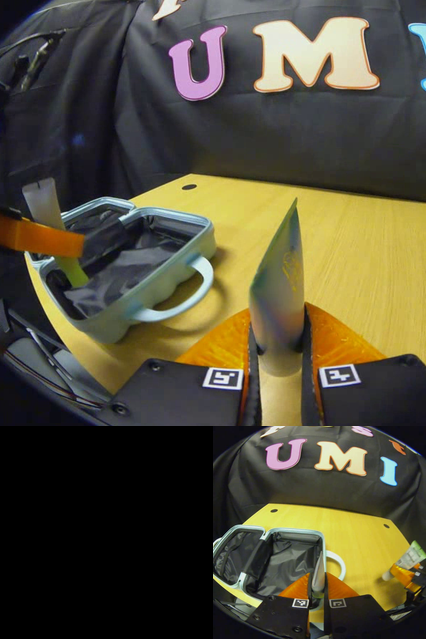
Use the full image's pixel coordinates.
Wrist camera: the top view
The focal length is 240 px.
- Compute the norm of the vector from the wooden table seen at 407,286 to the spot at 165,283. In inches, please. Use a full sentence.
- The 3D distance between the wooden table seen at 407,286 and the spot at 165,283 comes to 14.6 inches.
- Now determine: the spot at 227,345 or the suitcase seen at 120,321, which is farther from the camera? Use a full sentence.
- Given the spot at 227,345 and the suitcase seen at 120,321, the farther one from the lens is the suitcase seen at 120,321.
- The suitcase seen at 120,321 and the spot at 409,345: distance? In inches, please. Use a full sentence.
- A straight line from the suitcase seen at 120,321 to the spot at 409,345 would be 14.6 inches long.
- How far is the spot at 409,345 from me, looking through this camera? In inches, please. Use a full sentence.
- In camera coordinates, the spot at 409,345 has a depth of 5.9 inches.
